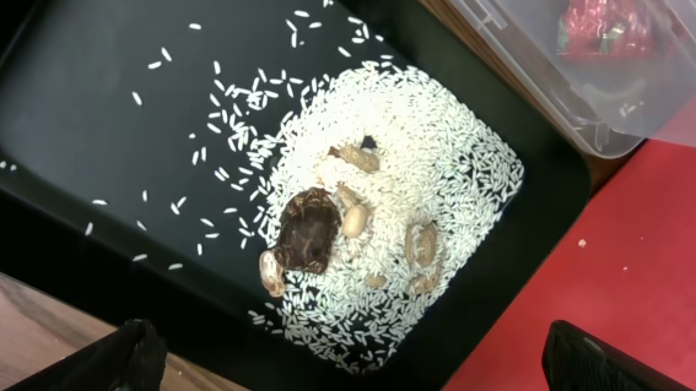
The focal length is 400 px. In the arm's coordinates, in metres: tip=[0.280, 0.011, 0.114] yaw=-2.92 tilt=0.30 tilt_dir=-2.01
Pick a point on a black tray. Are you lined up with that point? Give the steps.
Black tray: pixel (27, 210)
Where the gripper would land: (313, 229)
Gap right in the image ≈ -0.133 m
Gap up in the image ≈ 0.007 m
Image right, in the arm's axes = (cos(yaw), sin(yaw)) = (cos(-2.92), sin(-2.92)) = (-0.976, -0.220)
Image up, in the arm's axes = (-sin(yaw), cos(yaw)) = (0.220, -0.976)
Move = gap right × image right + gap up × image up = -0.133 × (-0.976, -0.220) + 0.007 × (0.220, -0.976) = (0.131, 0.022) m
Target = tip + move = (0.280, 0.011) + (0.131, 0.022) = (0.411, 0.033) m
Length of the move = √(0.131² + 0.022²) = 0.133 m
Lined up (within 0.02 m)? 0.133 ≥ 0.02, so no
